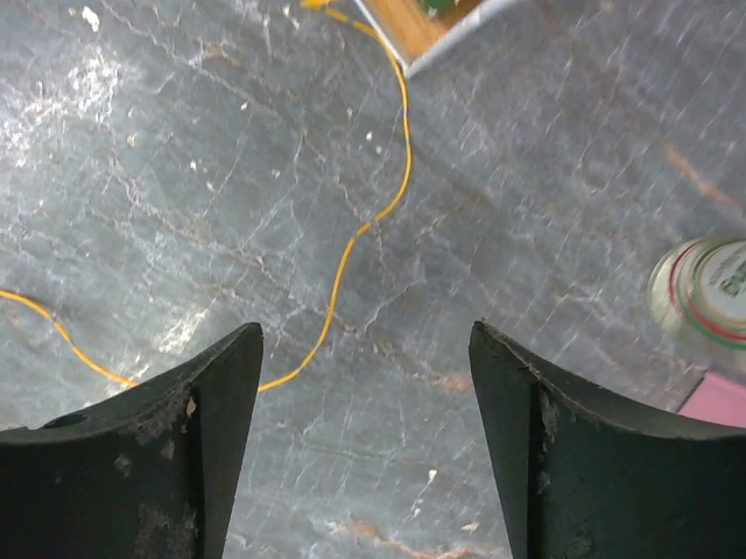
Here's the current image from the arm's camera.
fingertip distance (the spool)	7.1in
